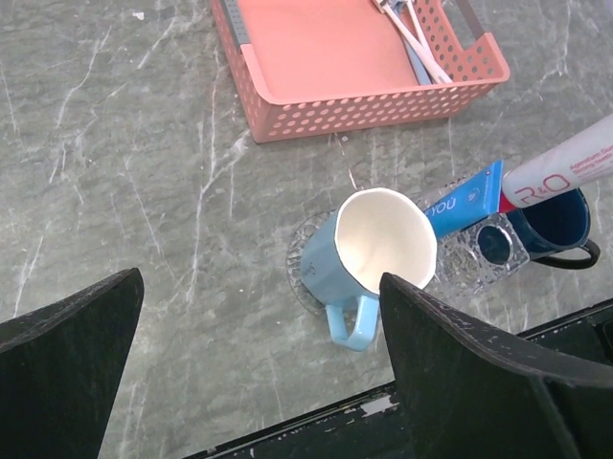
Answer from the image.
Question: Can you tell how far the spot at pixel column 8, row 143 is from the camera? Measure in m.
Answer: 0.345 meters

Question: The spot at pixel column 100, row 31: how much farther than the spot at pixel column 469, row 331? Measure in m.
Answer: 0.317 meters

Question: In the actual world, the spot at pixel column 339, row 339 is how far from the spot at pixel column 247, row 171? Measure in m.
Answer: 0.194 meters

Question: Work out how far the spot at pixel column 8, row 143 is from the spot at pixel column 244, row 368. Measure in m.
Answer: 0.287 meters

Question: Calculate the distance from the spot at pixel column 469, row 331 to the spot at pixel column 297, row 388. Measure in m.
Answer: 0.296 meters

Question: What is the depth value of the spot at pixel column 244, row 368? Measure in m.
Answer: 0.351 meters

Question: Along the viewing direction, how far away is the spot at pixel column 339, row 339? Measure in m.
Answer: 0.309 meters

